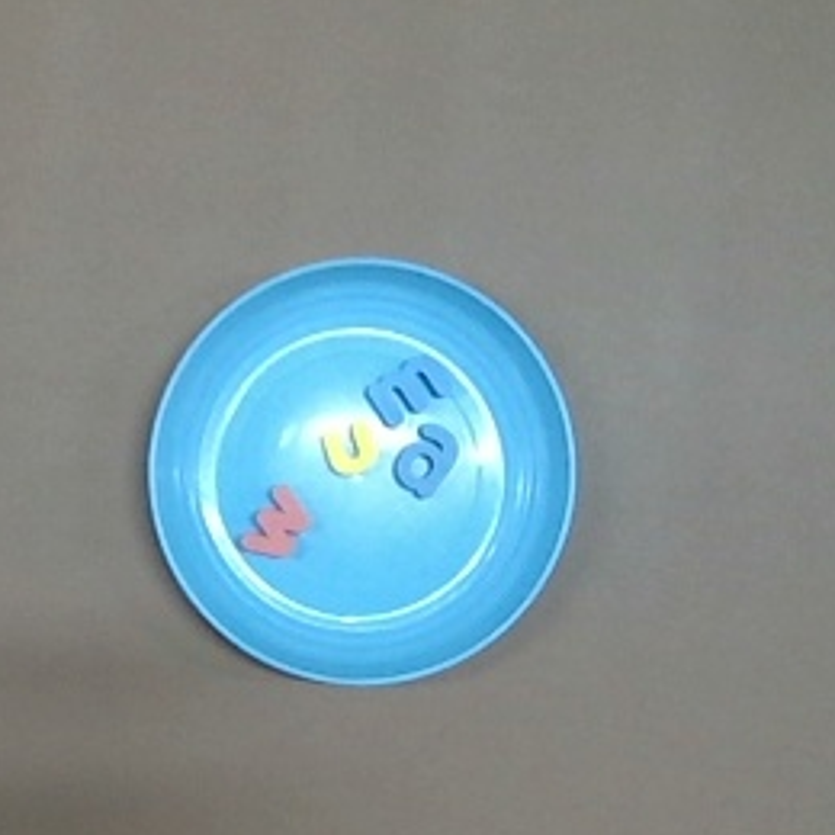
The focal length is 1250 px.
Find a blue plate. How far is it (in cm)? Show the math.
Location: (361, 428)
Edge pixels: (213, 322), (513, 622)
Size in pixels = √((513 − 213)² + (622 − 322)²) = 424 px
Physical size ≈ 19.7 cm
Depth = focal length × physical size / size in pixels = 1250 × 19.7 / 424 = 58.1 cm
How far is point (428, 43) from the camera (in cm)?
59.3
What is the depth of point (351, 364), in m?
0.594
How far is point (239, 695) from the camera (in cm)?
60.2
